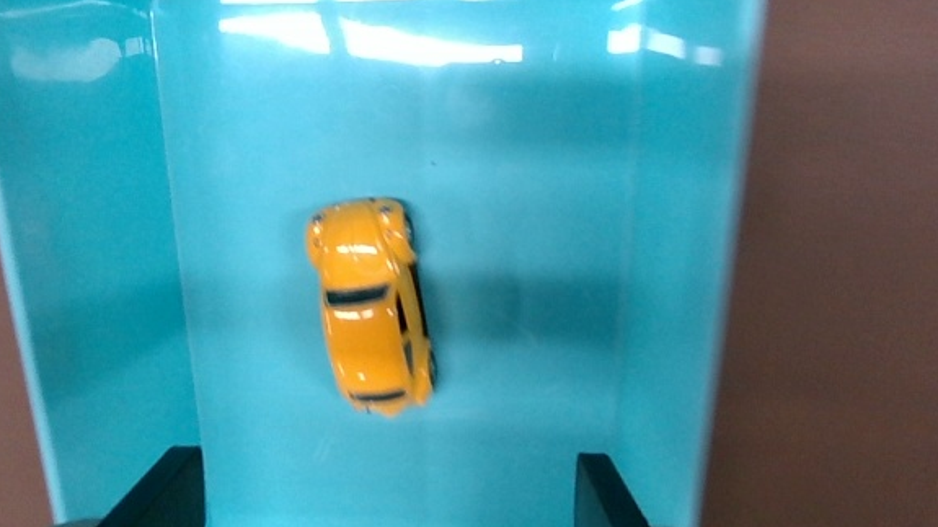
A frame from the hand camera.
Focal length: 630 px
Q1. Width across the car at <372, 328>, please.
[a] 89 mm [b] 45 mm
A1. [b] 45 mm

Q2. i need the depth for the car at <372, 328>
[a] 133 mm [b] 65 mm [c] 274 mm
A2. [c] 274 mm

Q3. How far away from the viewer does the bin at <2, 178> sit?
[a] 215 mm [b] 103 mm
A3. [a] 215 mm

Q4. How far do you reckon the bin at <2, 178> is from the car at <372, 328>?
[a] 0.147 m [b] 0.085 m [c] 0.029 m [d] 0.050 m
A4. [a] 0.147 m

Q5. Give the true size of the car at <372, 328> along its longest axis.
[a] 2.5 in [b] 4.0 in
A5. [b] 4.0 in

